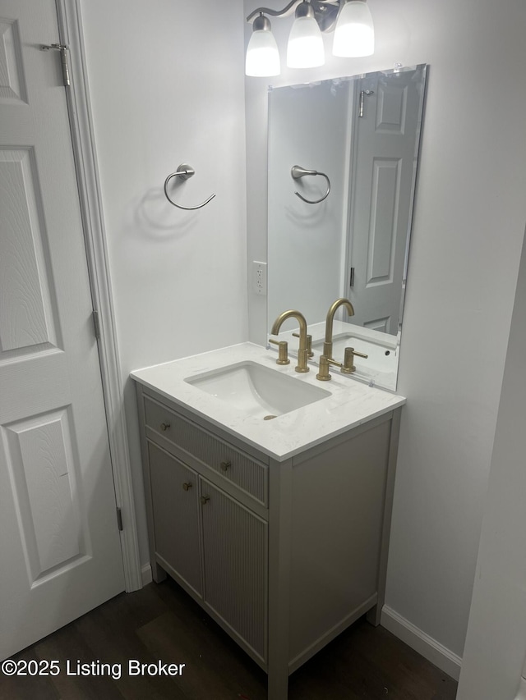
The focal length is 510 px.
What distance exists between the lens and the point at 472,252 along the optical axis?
4.45ft

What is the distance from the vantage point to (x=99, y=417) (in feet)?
5.89

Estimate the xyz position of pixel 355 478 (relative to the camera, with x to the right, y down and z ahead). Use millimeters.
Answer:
(284, 396, 1566)

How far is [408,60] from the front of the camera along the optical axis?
54.9 inches

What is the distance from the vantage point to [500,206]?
127 cm

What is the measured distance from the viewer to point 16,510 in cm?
165

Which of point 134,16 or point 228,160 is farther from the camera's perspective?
point 228,160

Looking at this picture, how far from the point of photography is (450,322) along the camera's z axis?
4.73 feet

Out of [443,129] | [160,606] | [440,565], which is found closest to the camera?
[443,129]

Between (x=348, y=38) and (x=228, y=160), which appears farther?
(x=228, y=160)

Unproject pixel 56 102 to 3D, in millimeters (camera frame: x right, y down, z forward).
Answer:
(-596, -714, 1473)

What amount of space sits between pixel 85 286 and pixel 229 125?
2.62 ft

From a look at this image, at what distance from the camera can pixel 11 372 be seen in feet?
5.10

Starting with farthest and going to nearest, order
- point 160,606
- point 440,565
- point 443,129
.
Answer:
point 160,606 > point 440,565 > point 443,129

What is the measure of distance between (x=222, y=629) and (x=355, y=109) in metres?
1.79

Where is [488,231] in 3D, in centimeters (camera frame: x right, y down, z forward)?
(58, -31, 131)

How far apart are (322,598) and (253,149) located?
1581 millimetres

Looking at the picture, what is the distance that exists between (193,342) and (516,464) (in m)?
1.44

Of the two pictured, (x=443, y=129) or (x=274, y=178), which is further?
(x=274, y=178)

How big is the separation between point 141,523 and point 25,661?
57cm

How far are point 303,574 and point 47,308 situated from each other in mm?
1124

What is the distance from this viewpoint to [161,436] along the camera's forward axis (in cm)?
179

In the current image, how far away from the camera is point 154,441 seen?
1834mm
